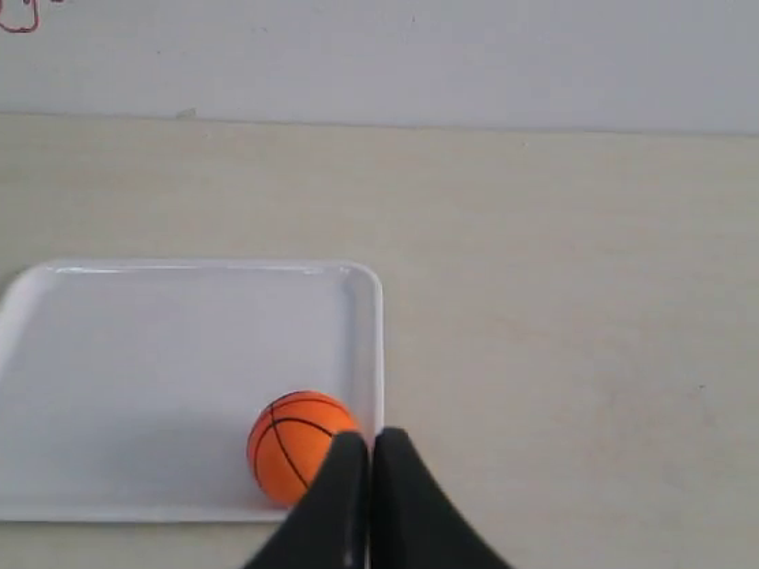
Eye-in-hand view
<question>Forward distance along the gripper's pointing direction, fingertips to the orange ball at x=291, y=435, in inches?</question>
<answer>It's 7.5 in.</answer>
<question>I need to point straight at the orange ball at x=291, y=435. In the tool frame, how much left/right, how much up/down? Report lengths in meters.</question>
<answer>Shift 0.038 m left and 0.110 m down.</answer>
